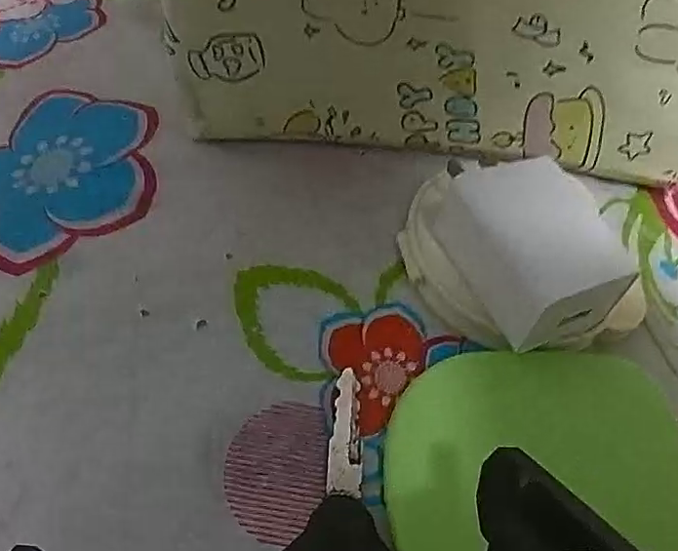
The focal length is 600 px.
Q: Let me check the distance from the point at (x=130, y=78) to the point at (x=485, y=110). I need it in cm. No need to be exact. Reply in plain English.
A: Taking depth into account, the point at (x=130, y=78) and the point at (x=485, y=110) are 15 centimetres apart.
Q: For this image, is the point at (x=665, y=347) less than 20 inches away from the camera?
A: yep
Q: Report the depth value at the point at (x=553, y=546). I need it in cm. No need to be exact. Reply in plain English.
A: The distance from the camera to the point at (x=553, y=546) is 8 centimetres.
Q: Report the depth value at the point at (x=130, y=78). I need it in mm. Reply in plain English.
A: The camera sees the point at (x=130, y=78) at a depth of 239 millimetres.
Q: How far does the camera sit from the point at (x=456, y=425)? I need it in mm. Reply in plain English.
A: The distance between the lens and the point at (x=456, y=425) is 147 millimetres.
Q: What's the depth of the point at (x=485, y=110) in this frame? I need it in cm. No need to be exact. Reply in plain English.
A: The distance from the camera to the point at (x=485, y=110) is 20 centimetres.
